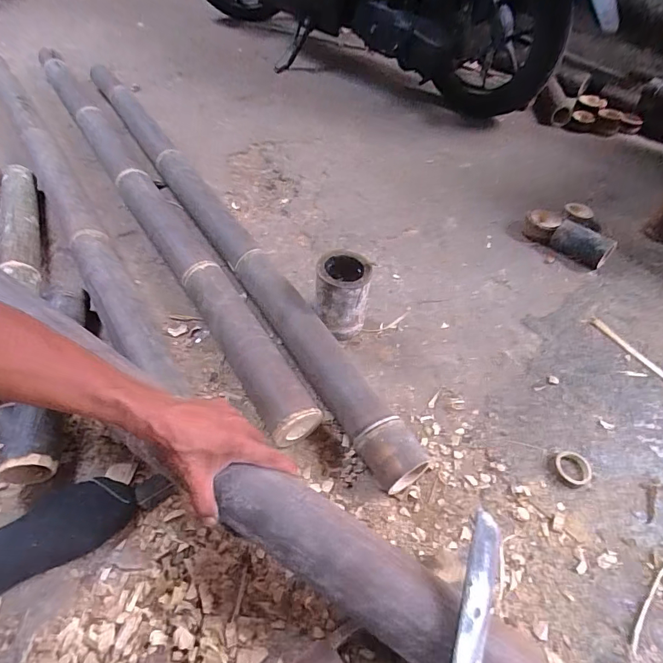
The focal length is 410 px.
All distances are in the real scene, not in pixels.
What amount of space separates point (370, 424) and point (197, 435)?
252 millimetres

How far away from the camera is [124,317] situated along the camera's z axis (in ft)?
2.299

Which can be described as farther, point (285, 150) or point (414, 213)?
point (285, 150)

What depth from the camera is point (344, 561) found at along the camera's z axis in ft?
1.382

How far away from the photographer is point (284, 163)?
1.249m

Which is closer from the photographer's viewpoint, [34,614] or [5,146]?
[34,614]

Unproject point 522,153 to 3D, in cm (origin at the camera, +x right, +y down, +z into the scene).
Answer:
(58.2, -54.4, 125.6)

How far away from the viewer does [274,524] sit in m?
0.440

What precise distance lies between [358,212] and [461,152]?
0.485 m

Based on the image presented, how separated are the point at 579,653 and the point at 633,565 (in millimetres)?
147

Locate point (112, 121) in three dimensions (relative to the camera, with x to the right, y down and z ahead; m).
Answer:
(-0.705, -0.676, 1.326)

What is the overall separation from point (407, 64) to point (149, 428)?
1.432m

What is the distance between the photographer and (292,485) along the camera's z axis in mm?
459

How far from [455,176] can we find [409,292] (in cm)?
51.5

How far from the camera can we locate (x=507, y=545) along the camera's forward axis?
1.858 ft

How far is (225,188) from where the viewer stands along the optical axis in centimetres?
113.6

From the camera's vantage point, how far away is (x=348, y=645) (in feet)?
1.595

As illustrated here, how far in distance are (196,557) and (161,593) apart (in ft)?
0.178

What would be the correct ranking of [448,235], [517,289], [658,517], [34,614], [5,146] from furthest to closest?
1. [5,146]
2. [448,235]
3. [517,289]
4. [658,517]
5. [34,614]

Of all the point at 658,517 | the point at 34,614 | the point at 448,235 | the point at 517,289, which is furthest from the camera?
the point at 448,235

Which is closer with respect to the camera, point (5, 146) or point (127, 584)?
point (127, 584)

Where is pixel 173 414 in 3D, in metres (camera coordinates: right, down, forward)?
(-0.170, 0.089, 0.440)

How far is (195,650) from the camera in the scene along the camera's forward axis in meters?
0.469
